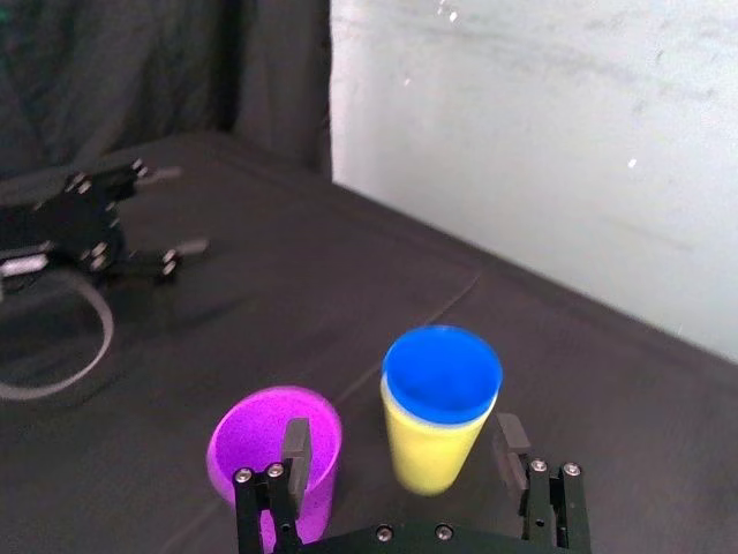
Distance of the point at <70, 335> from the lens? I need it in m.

0.391

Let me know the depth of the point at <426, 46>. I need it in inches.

29.5

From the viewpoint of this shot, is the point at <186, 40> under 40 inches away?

yes

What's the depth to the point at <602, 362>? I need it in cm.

37.9

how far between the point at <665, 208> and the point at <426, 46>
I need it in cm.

44.7

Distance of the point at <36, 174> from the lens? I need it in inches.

25.4

